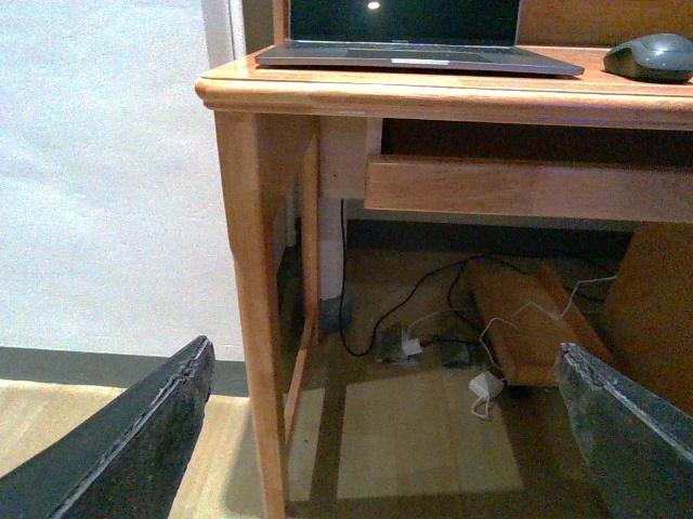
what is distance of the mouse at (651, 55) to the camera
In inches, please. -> about 15.1 inches
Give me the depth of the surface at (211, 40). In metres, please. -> about 0.593 metres
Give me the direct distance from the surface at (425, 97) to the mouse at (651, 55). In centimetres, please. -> about 22.6 centimetres
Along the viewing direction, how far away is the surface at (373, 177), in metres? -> about 0.367 metres
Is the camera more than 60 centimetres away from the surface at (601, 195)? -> no
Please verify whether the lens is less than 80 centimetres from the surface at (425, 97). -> yes
